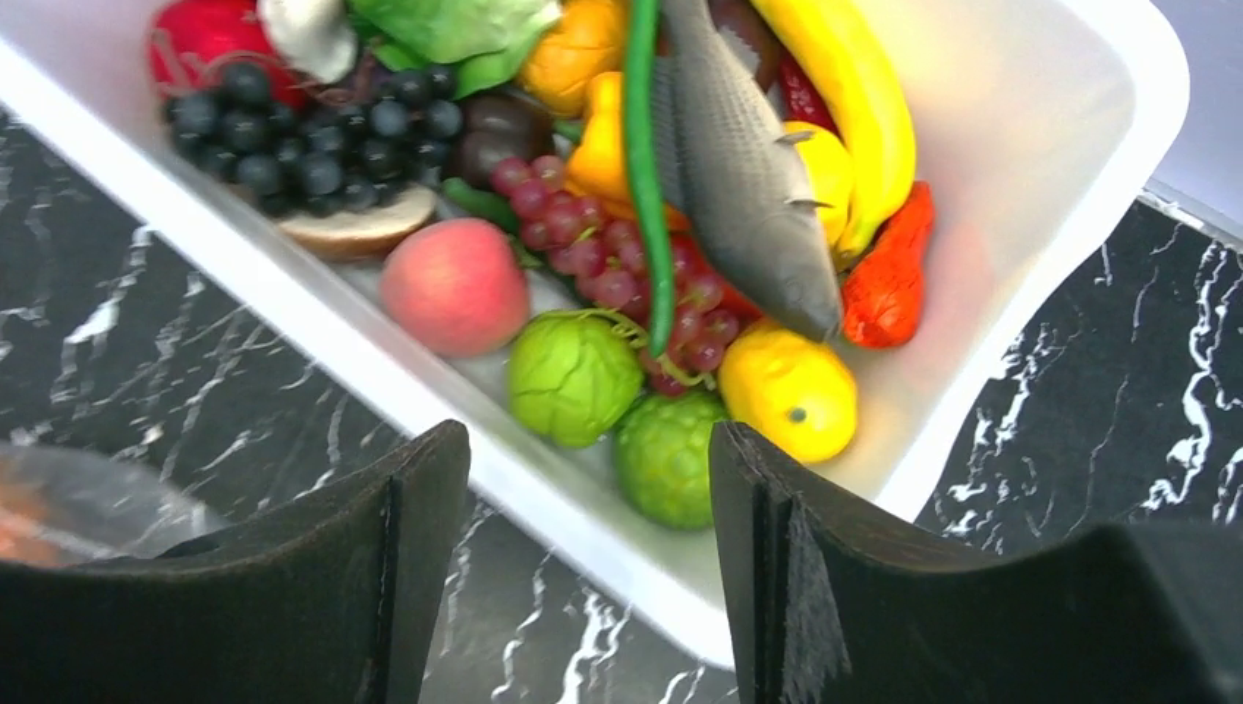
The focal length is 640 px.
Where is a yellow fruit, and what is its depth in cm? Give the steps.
Location: (787, 382)
Edges: (727, 348), (854, 430)
Size in the image = √((854 − 727)² + (430 − 348)²) = 151 px
True size ≈ 6.8 cm
Distance = focal length × true size ÷ size in the image = 640 × 6.8 ÷ 151 = 28.8 cm
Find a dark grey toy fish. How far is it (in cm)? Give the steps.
Location: (736, 182)
Edges: (663, 187), (801, 159)
Size in the image = √((801 − 663)² + (187 − 159)²) = 141 px
True size ≈ 6.5 cm
Distance = focal length × true size ÷ size in the image = 640 × 6.5 ÷ 141 = 29.5 cm
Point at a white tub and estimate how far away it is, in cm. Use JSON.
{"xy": [1047, 79], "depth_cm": 28.3}
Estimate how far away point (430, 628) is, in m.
0.12
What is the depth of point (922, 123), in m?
0.35
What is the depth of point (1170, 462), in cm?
39.6
